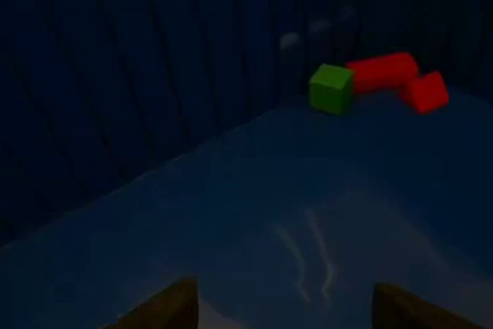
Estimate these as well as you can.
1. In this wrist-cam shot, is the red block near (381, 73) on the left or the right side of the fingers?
right
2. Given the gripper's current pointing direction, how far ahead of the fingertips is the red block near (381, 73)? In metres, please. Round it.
Around 0.31 m forward.
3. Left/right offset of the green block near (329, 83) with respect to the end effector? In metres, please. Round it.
Just about 0.06 m right.
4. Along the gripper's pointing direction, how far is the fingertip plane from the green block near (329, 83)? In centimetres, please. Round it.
Still 29 cm.
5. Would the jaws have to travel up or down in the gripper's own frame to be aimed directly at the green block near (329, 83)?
You'd move up.
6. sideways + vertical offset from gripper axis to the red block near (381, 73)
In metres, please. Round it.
Move 0.12 m right and 0.05 m up.
